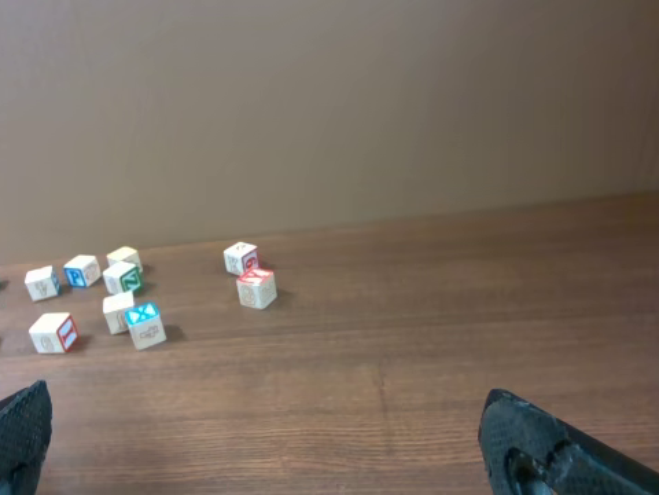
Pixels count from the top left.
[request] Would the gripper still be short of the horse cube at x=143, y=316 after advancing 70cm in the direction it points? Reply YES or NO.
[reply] NO
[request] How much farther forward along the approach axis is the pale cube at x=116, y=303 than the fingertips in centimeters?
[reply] 32.2cm
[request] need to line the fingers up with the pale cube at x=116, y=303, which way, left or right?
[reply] Left
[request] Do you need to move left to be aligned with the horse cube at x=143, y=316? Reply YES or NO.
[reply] YES
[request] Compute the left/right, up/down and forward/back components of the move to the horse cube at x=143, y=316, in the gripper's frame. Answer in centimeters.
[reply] Left: 11.9cm, down: 16.7cm and forward: 28.7cm
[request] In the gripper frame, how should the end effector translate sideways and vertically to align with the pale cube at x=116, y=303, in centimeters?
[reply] Left: 15.8cm and down: 17.4cm
